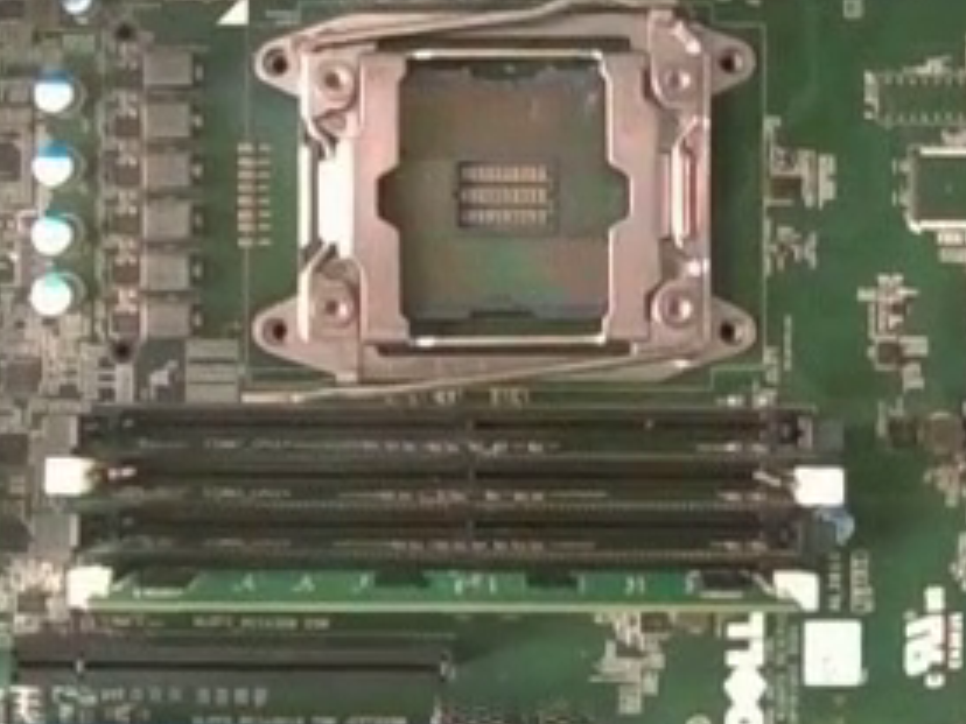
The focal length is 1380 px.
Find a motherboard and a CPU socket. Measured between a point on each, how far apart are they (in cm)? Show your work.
Motherboard: pixel (369, 267), depth: about 28.1 cm
CPU socket: pixel (509, 194), depth: about 28.6 cm
Difference in the image plane: about 3.2 cm
Depth difference = 28.6 - 28.1 = 0.5 cm
Straight-line distance = sqrt(difference in the image plane^2 + depth difference^2) = sqrt(3.2^2 + 0.5^2) = 3.2 cm
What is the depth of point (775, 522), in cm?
27.9
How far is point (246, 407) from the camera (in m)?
0.29
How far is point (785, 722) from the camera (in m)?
0.29
